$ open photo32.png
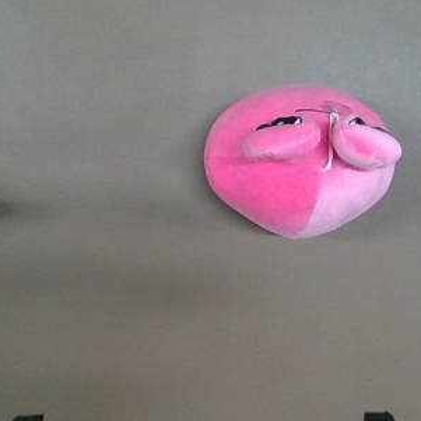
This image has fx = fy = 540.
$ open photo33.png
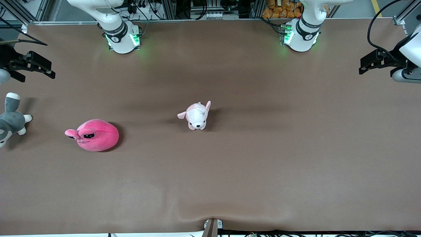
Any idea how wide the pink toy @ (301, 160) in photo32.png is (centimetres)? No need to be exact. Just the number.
17

